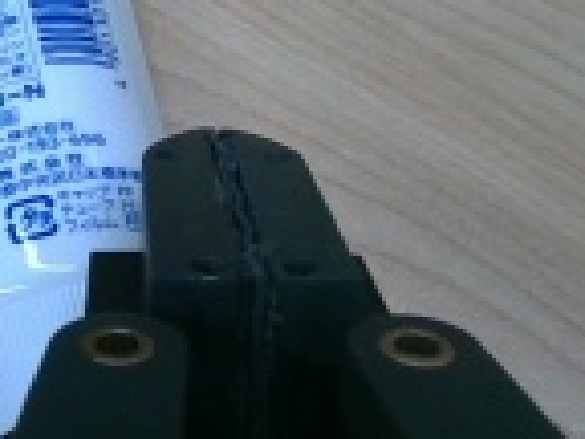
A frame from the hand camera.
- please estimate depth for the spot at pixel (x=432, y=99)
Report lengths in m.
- 0.157 m.
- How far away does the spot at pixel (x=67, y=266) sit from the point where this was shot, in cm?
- 10.4 cm.
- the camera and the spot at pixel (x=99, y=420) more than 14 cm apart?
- Nope.
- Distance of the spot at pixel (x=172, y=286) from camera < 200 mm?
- Yep.
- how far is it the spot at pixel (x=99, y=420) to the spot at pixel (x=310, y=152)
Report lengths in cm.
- 9.6 cm.
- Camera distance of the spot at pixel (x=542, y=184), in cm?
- 15.3 cm.
